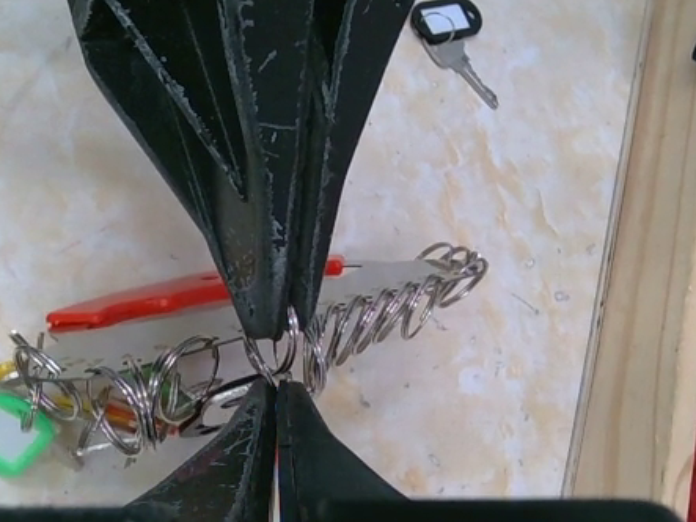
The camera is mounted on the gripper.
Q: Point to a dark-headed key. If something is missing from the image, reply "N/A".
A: x=451, y=30
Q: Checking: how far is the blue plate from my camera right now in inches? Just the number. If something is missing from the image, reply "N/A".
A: N/A
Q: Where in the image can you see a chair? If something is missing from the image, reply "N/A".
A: N/A
